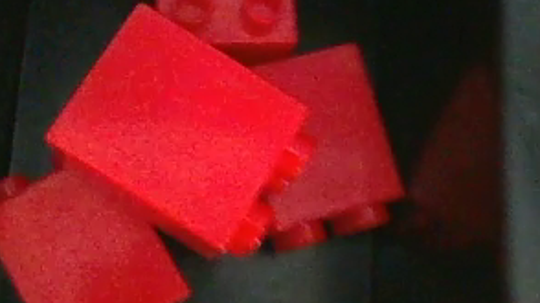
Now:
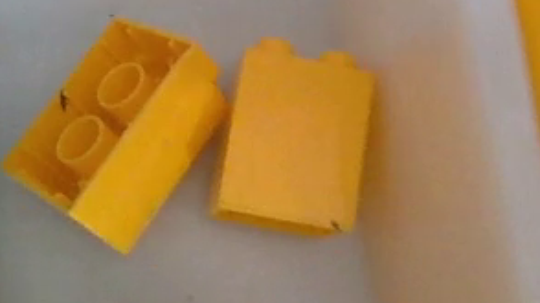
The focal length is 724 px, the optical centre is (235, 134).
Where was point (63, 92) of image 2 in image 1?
out of view
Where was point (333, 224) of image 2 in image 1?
out of view
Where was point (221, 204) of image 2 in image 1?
out of view
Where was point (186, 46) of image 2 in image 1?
out of view
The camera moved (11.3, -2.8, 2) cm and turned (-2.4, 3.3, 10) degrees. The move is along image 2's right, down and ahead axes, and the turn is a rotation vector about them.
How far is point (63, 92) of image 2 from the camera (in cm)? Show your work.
Match in image 1: out of view, so can't triangulate
Depth ≈ 17.3 cm
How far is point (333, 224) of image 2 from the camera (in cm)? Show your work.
Match in image 1: out of view, so can't triangulate
Depth ≈ 16.3 cm
